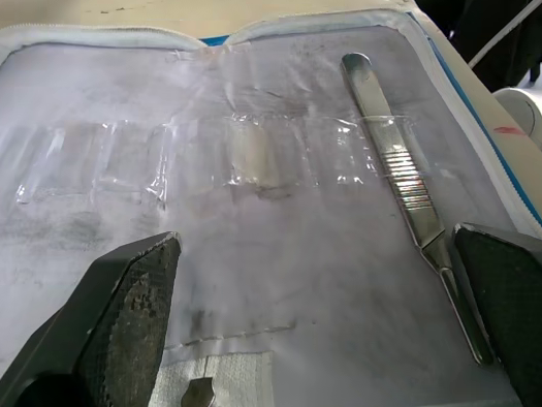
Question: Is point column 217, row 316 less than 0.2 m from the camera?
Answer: Yes

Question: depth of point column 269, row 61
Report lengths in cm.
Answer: Point column 269, row 61 sits about 15.8 cm away.

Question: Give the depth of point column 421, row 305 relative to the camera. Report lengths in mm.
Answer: Its depth is about 90 mm.

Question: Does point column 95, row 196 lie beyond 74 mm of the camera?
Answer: Yes

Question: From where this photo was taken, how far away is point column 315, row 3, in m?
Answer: The camera is 0.203 m from point column 315, row 3.

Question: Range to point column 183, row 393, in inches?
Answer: Its depth is about 3.1 in.

